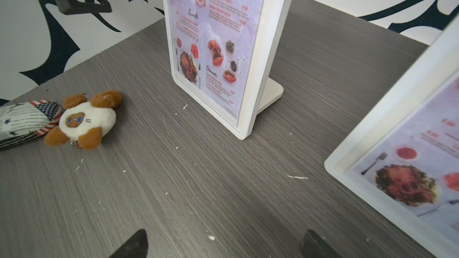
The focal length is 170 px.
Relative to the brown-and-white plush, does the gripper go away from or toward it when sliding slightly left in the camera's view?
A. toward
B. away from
A. toward
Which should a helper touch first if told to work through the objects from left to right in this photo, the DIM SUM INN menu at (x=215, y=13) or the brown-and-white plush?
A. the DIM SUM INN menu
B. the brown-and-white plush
B. the brown-and-white plush
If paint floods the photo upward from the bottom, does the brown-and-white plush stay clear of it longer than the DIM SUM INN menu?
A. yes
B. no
B. no
